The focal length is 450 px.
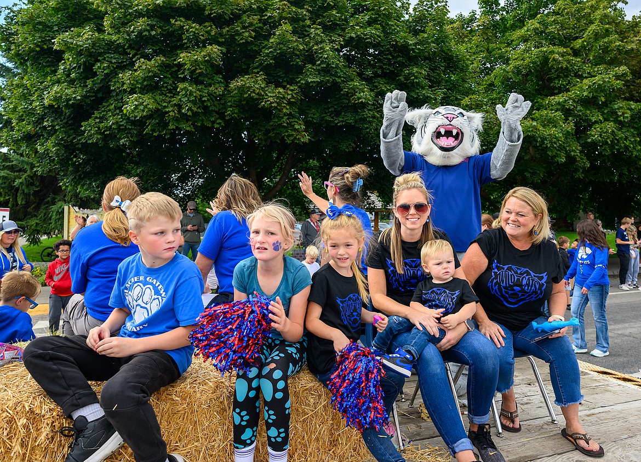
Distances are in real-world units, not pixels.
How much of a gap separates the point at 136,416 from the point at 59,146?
37.6 ft

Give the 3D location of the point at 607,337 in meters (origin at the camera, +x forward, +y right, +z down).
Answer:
(5.86, 3.73, 1.39)

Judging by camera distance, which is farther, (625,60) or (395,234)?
(625,60)

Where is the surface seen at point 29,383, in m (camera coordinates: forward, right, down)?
(2.50, -1.61, 0.85)

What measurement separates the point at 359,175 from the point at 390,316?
4.78 feet

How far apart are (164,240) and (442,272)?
1698 mm

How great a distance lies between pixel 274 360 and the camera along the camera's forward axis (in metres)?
2.46

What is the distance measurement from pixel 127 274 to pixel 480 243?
2.34 metres

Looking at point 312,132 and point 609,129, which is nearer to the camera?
point 312,132

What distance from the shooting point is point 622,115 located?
15109 millimetres

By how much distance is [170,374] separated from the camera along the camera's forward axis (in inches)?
96.0

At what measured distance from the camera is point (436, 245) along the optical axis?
2898mm

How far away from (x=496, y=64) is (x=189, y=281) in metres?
18.8

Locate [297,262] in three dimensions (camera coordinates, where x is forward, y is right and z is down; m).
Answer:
(2.74, -0.14, 0.19)

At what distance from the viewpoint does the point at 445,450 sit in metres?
2.83

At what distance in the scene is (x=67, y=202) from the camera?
58.9 ft

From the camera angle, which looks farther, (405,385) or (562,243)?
(562,243)

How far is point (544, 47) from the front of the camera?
1525cm

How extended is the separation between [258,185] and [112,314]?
11.8 m

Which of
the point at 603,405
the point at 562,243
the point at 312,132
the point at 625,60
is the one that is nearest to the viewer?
the point at 603,405

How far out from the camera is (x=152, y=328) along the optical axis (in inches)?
98.1

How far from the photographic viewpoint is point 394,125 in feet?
12.3

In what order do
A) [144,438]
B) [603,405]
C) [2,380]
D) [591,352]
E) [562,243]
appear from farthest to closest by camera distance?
[562,243] → [591,352] → [603,405] → [2,380] → [144,438]
